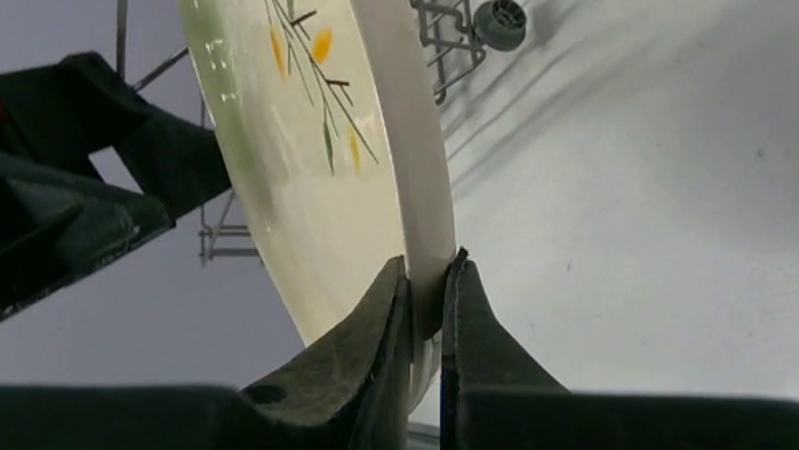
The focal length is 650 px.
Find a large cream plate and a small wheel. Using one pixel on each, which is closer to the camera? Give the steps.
Large cream plate: pixel (299, 22), depth ≈ 17.1 cm
Small wheel: pixel (499, 18), depth ≈ 41.1 cm
Compare the depths: 17.1 < 41.1
Answer: large cream plate
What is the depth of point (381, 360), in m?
0.089
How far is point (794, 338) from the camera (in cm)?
26.0
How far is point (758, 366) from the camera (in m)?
0.276
